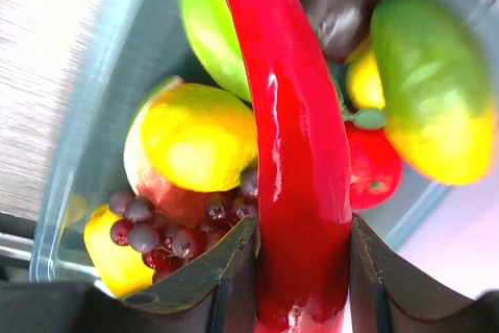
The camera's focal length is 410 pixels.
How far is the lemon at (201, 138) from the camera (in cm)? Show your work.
Real span ≈ 6.5 cm
Edges: (153, 104), (244, 169)
Apparent span = √((244 - 153)² + (169 - 104)²) = 112 px
Depth = focal length × real span / apparent span = 410 × 6.5 / 112 = 23.8 cm
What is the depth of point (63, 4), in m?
0.254
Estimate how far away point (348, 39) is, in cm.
24.5
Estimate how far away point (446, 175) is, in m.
0.241
